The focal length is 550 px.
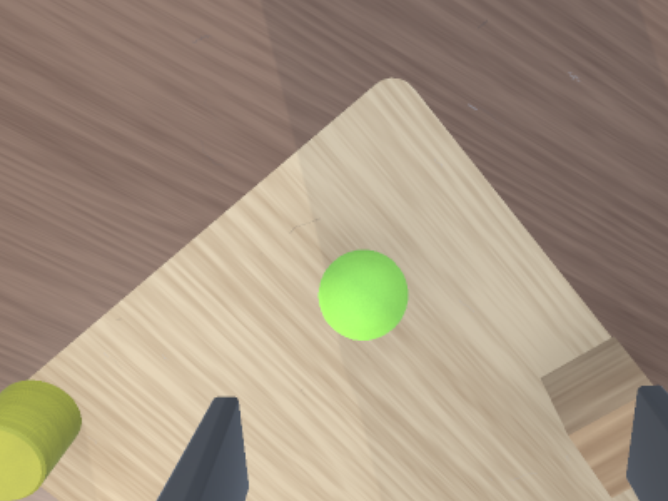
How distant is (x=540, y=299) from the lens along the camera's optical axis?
10.46 inches

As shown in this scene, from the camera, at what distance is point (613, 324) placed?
0.882 ft

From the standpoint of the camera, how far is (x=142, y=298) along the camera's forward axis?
0.914 ft

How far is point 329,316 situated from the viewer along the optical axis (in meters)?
0.24

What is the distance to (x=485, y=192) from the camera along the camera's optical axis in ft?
0.81

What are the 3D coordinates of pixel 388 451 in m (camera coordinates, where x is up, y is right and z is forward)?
(-0.107, 0.030, 0.305)

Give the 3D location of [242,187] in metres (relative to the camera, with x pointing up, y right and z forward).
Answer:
(0.029, -0.040, 0.255)

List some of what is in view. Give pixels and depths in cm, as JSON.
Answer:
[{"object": "ball", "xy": [363, 294], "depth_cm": 22.9}, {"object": "cylinder", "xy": [15, 441], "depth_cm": 26.9}, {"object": "cube", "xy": [598, 408], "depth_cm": 24.3}]

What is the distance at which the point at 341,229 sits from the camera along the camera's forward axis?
25.9cm

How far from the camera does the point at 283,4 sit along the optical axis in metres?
0.22

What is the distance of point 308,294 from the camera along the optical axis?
0.27 meters
